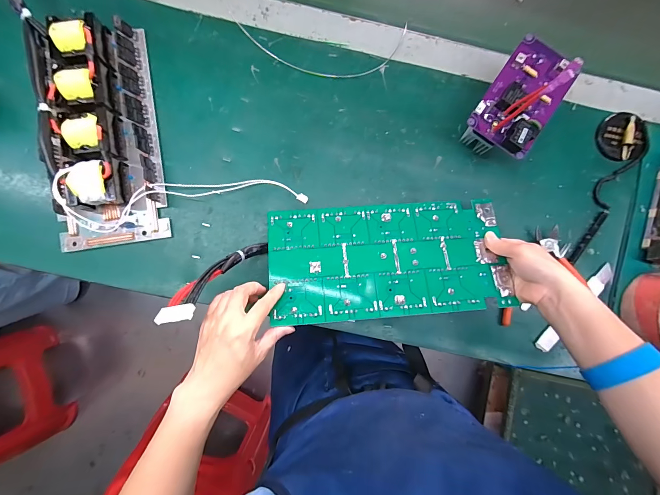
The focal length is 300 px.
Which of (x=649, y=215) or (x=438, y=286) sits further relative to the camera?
(x=649, y=215)

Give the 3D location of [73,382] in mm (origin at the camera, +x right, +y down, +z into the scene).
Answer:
(-946, 499, 1114)

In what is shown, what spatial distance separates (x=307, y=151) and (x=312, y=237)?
0.136 meters

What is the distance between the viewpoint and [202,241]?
41.1 centimetres

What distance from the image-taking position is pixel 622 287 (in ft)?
1.418

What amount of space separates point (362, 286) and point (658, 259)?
42.0cm

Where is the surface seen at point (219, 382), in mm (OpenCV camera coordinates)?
(-105, 128, 287)

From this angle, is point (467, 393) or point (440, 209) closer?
point (440, 209)

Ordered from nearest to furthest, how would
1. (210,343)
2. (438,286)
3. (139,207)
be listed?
(210,343)
(438,286)
(139,207)

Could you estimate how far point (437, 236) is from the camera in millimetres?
377

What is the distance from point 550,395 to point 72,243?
130.5 centimetres

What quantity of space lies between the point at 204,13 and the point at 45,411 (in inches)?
48.77

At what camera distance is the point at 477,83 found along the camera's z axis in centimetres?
44.1

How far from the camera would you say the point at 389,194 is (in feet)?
1.414

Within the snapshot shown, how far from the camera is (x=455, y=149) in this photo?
43.7cm

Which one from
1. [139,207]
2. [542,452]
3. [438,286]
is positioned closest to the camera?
[438,286]

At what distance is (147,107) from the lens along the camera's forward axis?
408 millimetres

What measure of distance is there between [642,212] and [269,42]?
592 millimetres

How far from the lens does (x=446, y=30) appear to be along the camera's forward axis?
1.451 feet

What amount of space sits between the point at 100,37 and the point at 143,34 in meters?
0.051

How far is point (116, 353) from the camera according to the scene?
1170mm

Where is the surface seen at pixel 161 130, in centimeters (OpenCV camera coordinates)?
(-23.1, -16.1, 41.6)

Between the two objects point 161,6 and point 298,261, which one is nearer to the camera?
point 298,261
